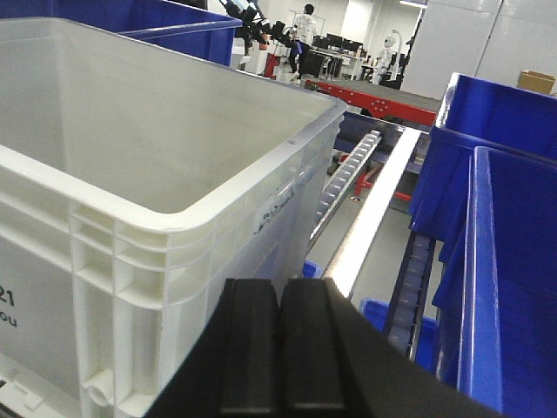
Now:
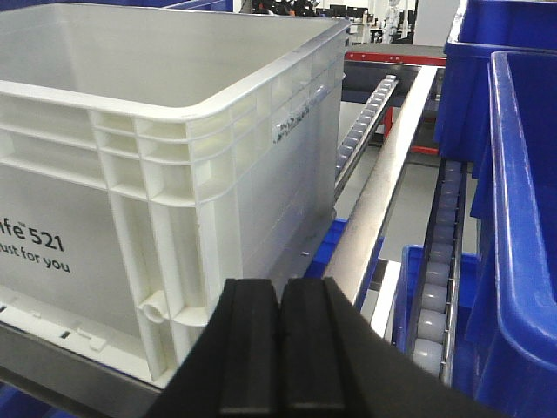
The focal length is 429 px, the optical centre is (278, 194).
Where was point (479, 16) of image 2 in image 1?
[467, 93]
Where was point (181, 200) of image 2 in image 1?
[148, 301]
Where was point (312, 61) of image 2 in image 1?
[305, 149]
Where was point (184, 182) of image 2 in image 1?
[154, 279]
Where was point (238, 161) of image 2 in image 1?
[214, 261]
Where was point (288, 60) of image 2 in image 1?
[282, 153]
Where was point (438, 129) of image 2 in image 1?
[413, 203]
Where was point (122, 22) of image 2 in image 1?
[119, 51]
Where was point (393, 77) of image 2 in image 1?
[377, 133]
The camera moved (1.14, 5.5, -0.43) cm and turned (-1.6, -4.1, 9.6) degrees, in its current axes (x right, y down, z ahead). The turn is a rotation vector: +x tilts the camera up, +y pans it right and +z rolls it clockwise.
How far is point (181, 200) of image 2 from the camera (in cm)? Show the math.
In image 1: (148, 301)
Lens distortion: small
With the camera's turn undone = (148, 301) rotated by (1.6, 4.1, -9.6) degrees = (200, 304)
Shift in y = 304 - 200 = 104 px
Pixels from centre = 304 - 194 = 110 px
Depth = (focal length × move down - pixels from centre × move ahead) / shift = (429 × 5.5 - 110 × (-0.43)) / 104 = (2359.5 - (-47.3)) / 104 = 2406.8 / 104 = 23.1 cm
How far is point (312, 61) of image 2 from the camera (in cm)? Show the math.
In image 1: (305, 149)
Lens distortion: small
With the camera's turn undone = (305, 149) rotated by (1.6, 4.1, -9.6) degrees = (327, 130)
Shift in y = 130 - 61 = 69 px
Pixels from centre = 130 - 194 = -64 px
Depth = (focal length × move down - pixels from centre × move ahead) / shift = (429 × 5.5 - (-64) × (-0.43)) / 69 = (2359.5 - 27.52) / 69 = 2331.98 / 69 = 33.8 cm
